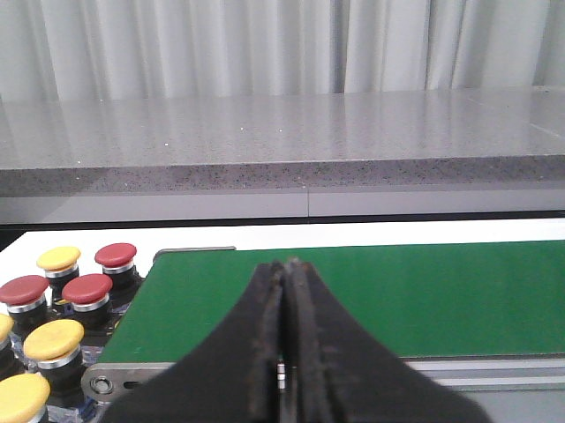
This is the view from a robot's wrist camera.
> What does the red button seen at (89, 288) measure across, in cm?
3.7 centimetres
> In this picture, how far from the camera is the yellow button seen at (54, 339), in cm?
30.1 centimetres
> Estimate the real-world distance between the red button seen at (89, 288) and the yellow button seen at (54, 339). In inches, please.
2.4 inches
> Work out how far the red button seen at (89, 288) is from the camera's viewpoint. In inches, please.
14.1 inches
